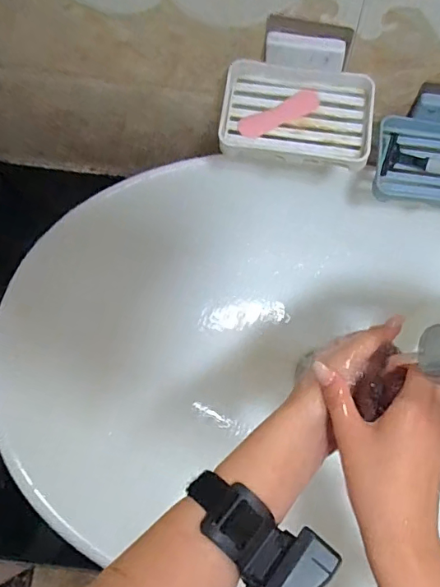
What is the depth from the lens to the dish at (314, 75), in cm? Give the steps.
Edges: (223, 94), (374, 94)
Real span across the line of sight ≈ 12.8 cm
Apparent span = 374 - 223 = 151 px
Focal length ≈ 490 px
Depth = focal length × real span / apparent span = 490 × 12.8 / 151 = 41.5 cm
